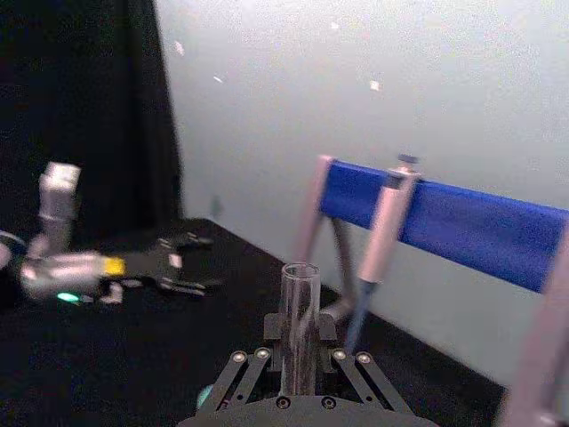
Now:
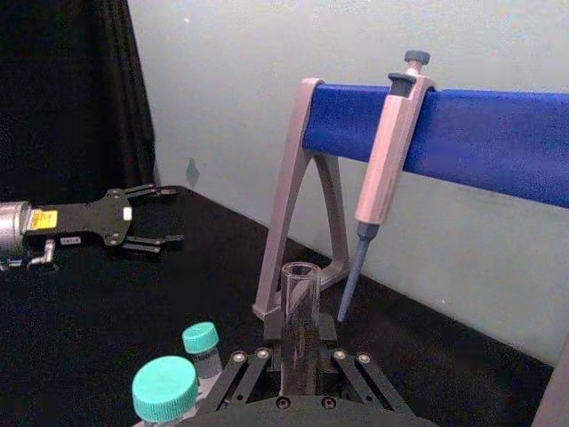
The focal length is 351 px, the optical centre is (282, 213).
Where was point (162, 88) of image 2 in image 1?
[191, 132]
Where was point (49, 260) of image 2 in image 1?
[117, 299]
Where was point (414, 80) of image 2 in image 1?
[404, 177]
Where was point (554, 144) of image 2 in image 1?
[508, 237]
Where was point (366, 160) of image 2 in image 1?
[371, 229]
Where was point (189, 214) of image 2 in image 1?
[215, 249]
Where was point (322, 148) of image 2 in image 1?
[335, 214]
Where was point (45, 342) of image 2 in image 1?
[103, 367]
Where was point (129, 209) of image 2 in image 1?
[178, 257]
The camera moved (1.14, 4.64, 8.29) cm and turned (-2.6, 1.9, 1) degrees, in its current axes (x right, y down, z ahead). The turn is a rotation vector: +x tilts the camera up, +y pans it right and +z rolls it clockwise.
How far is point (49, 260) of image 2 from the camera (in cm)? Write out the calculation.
Match in image 1: (117, 299)
Lens distortion: small
Without the rotation = (117, 299) rotated by (2.6, -1.9, -1) degrees = (106, 287)
Disparity in x = 106 − 49 = 57 px
Pixels from centre = 106 − 282 = -176 px
Depth = (focal length × move right − pixels from centre × move ahead) ÷ disparity = (351 × 1.14 − (-176) × 8.29) ÷ 57 = (400.14 − (-1459.04)) ÷ 57 = 1859.18 ÷ 57 = 32.6 cm
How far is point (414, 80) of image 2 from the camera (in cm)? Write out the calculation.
Match in image 1: (404, 177)
Lens distortion: small
Without the rotation = (404, 177) rotated by (2.6, -1.9, -1) degrees = (391, 159)
Disparity in y = 159 − 80 = 79 px
Pixels from centre = 159 − 213 = -54 px
Depth = (focal length × move down − pixels from centre × move ahead) ÷ disparity = (351 × 4.64 − (-54) × 8.29) ÷ 79 = (1628.64 − (-447.66)) ÷ 79 = 2076.3 ÷ 79 = 26.3 cm
